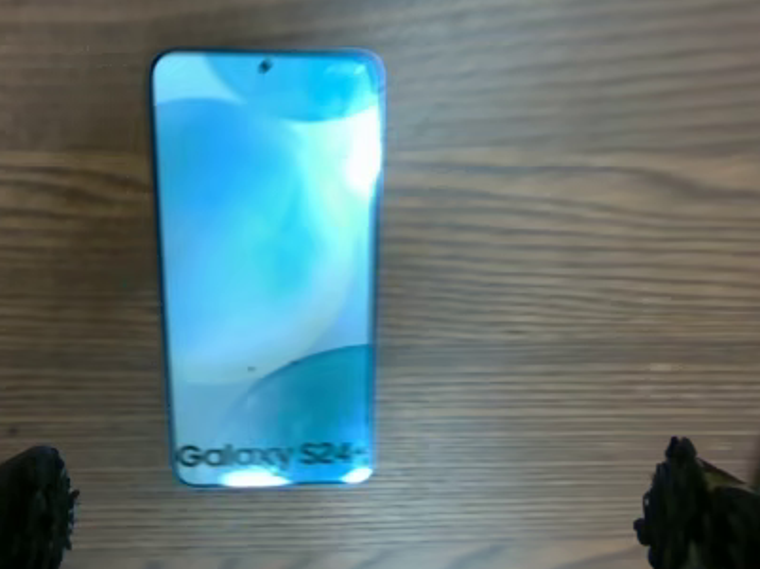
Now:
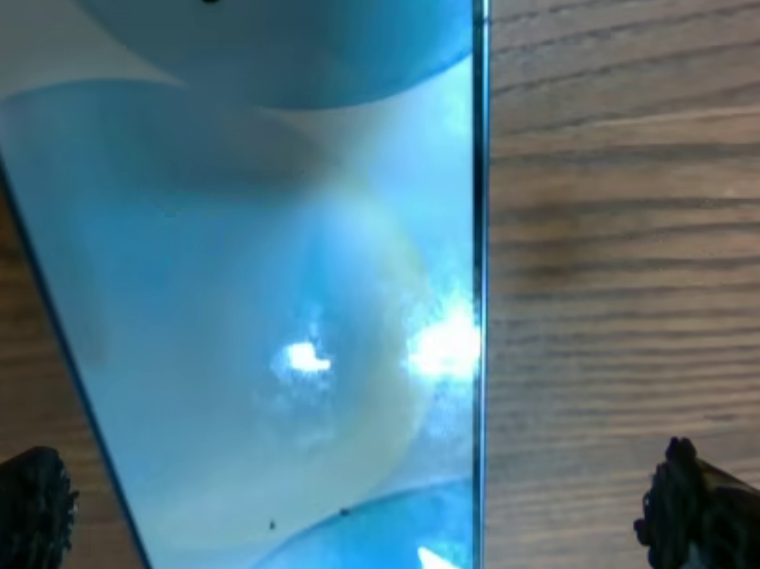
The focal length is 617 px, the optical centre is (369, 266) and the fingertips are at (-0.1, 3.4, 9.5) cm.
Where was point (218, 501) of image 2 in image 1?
[222, 347]
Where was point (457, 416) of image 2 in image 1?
[359, 309]
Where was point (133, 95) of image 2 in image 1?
[222, 108]
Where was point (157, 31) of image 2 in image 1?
[243, 80]
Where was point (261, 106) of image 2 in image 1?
[282, 117]
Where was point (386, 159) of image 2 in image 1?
[333, 151]
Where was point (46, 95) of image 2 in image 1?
[186, 104]
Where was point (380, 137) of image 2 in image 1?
[332, 139]
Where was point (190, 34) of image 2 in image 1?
[253, 84]
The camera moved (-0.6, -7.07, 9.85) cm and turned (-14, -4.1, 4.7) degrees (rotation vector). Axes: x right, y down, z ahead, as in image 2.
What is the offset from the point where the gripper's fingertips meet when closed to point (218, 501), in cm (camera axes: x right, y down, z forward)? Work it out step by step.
In image 1: (222, 347)
Lens distortion: small
Corrected for the turn = (222, 347) rotated by (14, 4.1, -4.7) degrees = (269, 205)
Parallax in y = 205 - 501 = -296 px
Pixels from centre = 205 - 266 = -61 px
Depth = (focal length × move down - pixels from centre × move ahead) / parallax = (617 × (-7.07) - (-61) × 9.85) / (-296) = (-4362.19 - (-600.85)) / (-296) = -3761.34 / (-296) = 12.7 cm
Right of the camera = (x - centre x) × depth / focal length = (218 - 369) × 12.7 / 617 = -3.1 cm
Down from the camera = (y - centre y) × depth / focal length = (501 - 266) × 12.7 / 617 = 4.8 cm
From the fingertips = (right, down, depth) - fingertips = (-3.1, 4.8, 12.7) - (-0.1, 3.4, 9.5) = (-3.0, 1.4, 3.2) cm
Between the fingers? no
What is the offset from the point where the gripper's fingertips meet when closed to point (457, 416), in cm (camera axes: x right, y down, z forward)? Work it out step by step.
In image 1: (359, 309)
Lens distortion: small
Corrected for the turn = (359, 309) rotated by (14, 4.1, -4.7) degrees = (401, 156)
Parallax in y = 156 - 416 = -260 px
Pixels from centre = 156 - 266 = -110 px
Depth = (focal length × move down - pixels from centre × move ahead) / parallax = (617 × (-7.07) - (-110) × 9.85) / (-260) = (-4362.19 - (-1083.5)) / (-260) = -3278.69 / (-260) = 12.6 cm
Right of the camera = (x - centre x) × depth / focal length = (457 - 369) × 12.6 / 617 = 1.8 cm
Down from the camera = (y - centre y) × depth / focal length = (416 - 266) × 12.6 / 617 = 3.1 cm
From the fingertips = (right, down, depth) - fingertips = (1.8, 3.1, 12.6) - (-0.1, 3.4, 9.5) = (1.9, -0.3, 3.1) cm
Between the fingers? no
